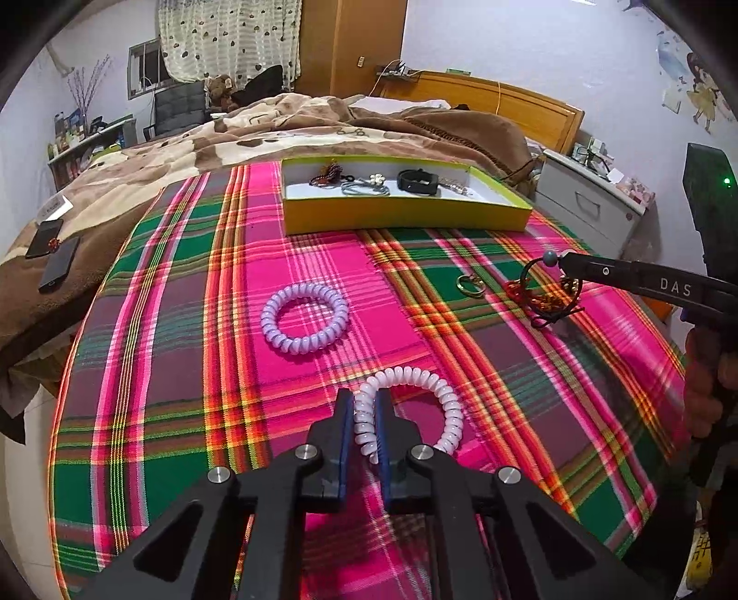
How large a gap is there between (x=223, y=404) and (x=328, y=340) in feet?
0.216

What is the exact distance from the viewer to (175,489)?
0.294 feet

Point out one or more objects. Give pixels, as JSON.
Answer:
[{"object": "lilac spiral hair tie", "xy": [305, 318]}, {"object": "white spiral hair tie", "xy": [443, 395]}]

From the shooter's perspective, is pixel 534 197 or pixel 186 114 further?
pixel 186 114

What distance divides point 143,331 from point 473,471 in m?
0.198

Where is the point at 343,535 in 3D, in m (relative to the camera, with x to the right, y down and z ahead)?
(-0.009, 0.085, 0.090)

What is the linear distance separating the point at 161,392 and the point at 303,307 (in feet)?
0.336

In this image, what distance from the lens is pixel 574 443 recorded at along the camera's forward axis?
0.396ft

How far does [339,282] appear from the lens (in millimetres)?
195

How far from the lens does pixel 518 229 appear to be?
0.294 meters

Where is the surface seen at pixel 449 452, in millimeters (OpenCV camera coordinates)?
(37, 57, 113)

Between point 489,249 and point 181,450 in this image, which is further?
point 489,249

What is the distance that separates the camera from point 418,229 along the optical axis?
262 millimetres

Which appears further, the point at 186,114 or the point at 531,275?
the point at 186,114

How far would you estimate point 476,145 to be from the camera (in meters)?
0.797

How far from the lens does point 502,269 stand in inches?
9.14

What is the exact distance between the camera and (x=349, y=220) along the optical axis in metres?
0.238

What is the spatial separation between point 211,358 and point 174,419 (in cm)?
4.2
